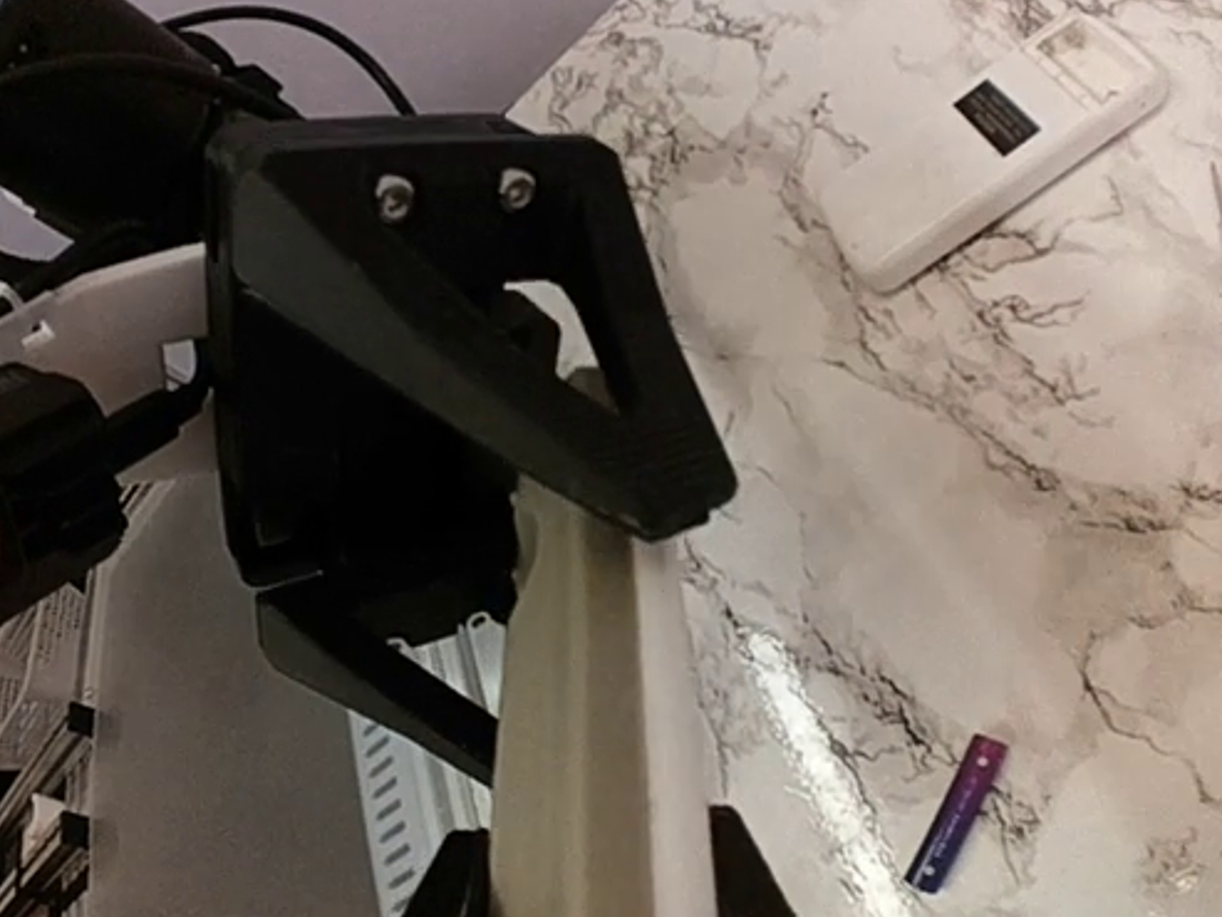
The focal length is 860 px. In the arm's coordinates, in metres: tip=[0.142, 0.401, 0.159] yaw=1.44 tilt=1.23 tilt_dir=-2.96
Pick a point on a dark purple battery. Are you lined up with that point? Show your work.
Dark purple battery: at (985, 759)
Going straight down, the gripper lands at: (951, 883)
Offset right in the picture ≈ 0.015 m
Offset up in the picture ≈ 0.029 m
Picture right, in the arm's axes = (cos(yaw), sin(yaw)) = (cos(1.44), sin(1.44)) = (0.130, 0.991)
Picture up, in the arm's axes = (-sin(yaw), cos(yaw)) = (-0.991, 0.130)
Move = offset right · picture right + offset up · picture up = 0.015 · (0.130, 0.991) + 0.029 · (-0.991, 0.130) = (-0.027, 0.019) m
Target = tip + move = (0.142, 0.401) + (-0.027, 0.019) = (0.115, 0.420) m
Length of the move = √((-0.027)² + 0.019²) = 0.033 m
Lined up (within 0.02 m)? 0.033 ≥ 0.02, so no
